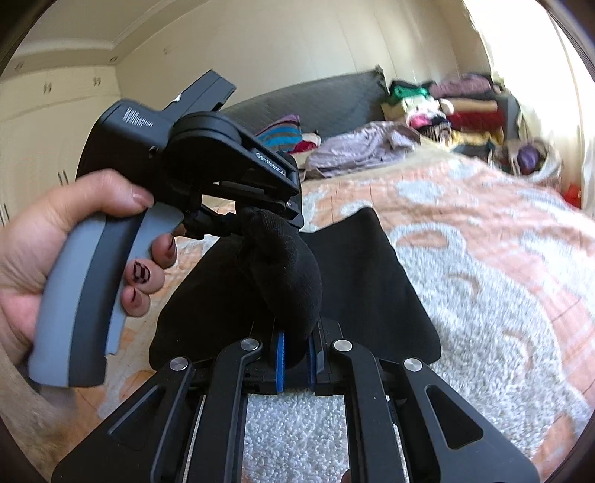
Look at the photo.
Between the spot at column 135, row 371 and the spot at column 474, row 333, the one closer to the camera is the spot at column 474, row 333.
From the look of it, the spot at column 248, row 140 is 0.111 m from the camera.
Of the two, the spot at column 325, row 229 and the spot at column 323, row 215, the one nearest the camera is the spot at column 325, row 229.
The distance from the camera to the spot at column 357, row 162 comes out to 0.674 m.
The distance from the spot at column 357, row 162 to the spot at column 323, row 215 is 0.376 m.
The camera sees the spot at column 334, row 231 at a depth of 0.278 m.
